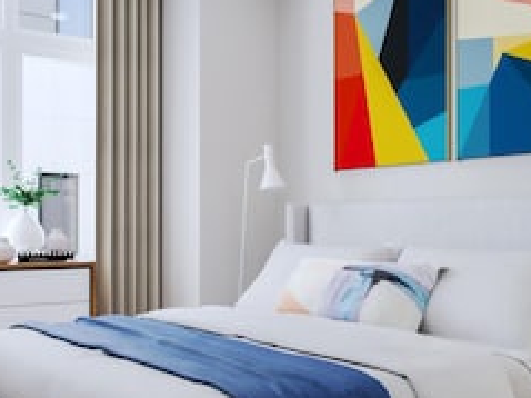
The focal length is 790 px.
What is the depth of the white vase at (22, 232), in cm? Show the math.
Edge pixels: (24, 206), (24, 253)
Physical span ~ 26.4 cm
Apparent span = 253 - 206 = 47 px
Distance from the camera = focal length * physical span / apparent span = 790 * 26.4 / 47 = 443.7 cm
